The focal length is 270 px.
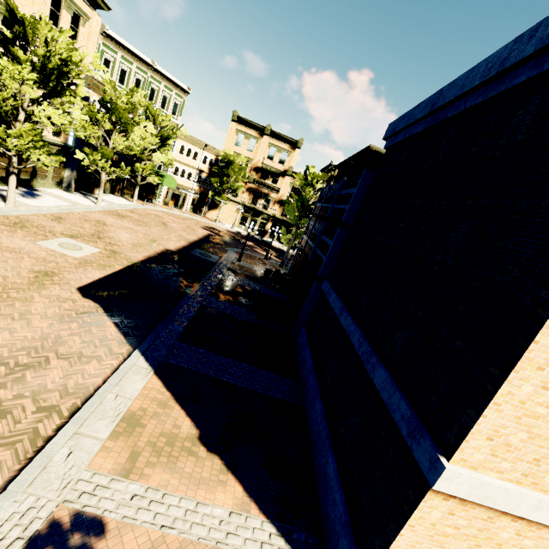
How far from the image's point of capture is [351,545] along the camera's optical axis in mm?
4918

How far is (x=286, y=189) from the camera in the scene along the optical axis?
4178cm

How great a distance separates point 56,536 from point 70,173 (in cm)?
2758

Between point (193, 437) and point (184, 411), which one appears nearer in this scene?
point (193, 437)

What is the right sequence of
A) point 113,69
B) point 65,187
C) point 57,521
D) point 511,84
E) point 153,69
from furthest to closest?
point 153,69 > point 113,69 > point 65,187 > point 511,84 > point 57,521

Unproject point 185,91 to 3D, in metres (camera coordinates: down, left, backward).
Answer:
(-21.79, 10.56, -32.66)

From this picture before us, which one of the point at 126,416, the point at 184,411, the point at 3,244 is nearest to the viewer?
the point at 126,416

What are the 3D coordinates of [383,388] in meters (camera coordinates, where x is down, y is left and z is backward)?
(2.32, -2.23, -5.60)

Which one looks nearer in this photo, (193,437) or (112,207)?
(193,437)

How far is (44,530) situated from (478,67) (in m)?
12.1

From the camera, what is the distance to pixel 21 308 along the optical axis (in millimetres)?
8844

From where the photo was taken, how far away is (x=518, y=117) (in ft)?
16.0

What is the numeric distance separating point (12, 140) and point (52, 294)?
37.0 ft

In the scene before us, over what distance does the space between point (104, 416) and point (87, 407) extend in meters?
0.46

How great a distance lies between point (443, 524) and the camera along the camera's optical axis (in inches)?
161

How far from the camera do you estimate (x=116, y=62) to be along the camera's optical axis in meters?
26.2

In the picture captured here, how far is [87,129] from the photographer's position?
806 inches

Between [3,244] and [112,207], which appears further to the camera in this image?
[112,207]

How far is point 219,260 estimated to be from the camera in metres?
22.7

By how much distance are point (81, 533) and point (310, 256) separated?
15.0 m

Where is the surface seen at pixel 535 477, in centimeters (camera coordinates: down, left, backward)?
(286, -368, -387)

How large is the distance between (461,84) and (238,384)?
34.0 ft

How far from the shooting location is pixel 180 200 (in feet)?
127
